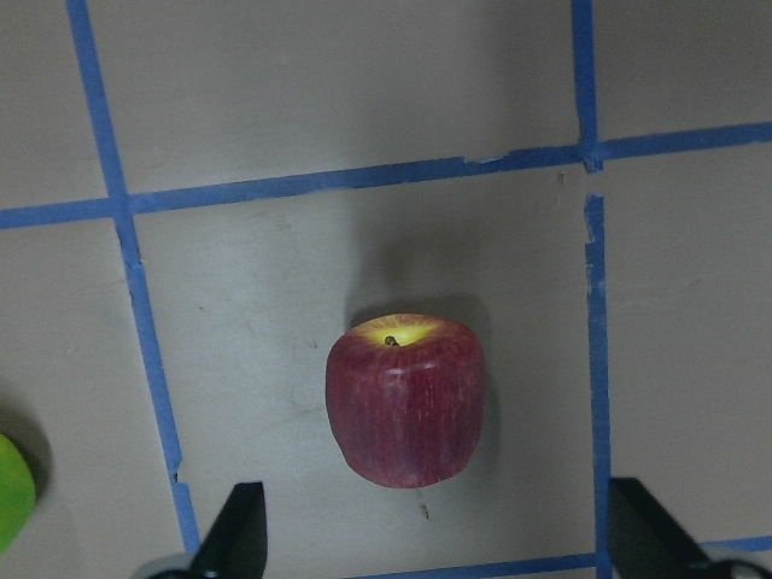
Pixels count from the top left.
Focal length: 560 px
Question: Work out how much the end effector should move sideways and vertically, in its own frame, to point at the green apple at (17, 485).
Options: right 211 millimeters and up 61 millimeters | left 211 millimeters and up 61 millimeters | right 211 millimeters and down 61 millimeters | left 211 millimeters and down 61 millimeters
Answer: left 211 millimeters and down 61 millimeters

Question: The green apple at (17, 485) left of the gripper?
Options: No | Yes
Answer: Yes

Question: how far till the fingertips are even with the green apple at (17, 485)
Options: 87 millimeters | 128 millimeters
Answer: 128 millimeters

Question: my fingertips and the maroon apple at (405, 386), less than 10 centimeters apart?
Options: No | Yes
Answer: Yes

